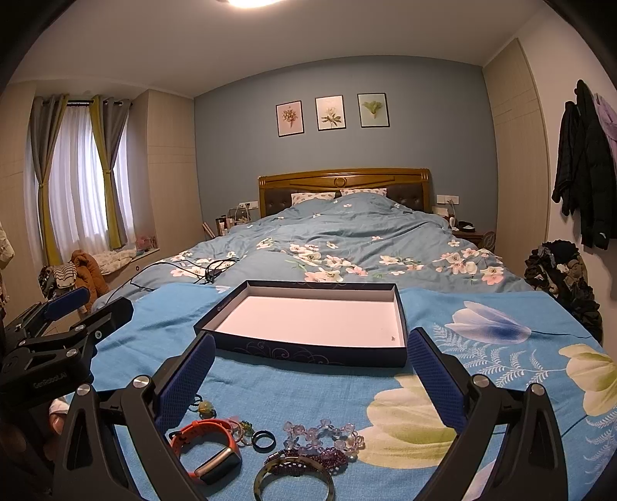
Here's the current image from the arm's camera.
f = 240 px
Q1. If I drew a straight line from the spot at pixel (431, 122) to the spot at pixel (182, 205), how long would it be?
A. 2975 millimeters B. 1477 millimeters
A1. A

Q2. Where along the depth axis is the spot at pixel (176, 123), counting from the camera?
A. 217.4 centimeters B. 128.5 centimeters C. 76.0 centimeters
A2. A

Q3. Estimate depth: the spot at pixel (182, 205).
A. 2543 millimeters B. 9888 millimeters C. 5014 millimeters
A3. A

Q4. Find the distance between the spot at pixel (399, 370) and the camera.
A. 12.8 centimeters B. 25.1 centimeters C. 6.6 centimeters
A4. B

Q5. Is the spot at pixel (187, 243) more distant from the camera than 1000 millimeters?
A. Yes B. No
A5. A

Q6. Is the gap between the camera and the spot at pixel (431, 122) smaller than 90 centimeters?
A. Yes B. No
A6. B

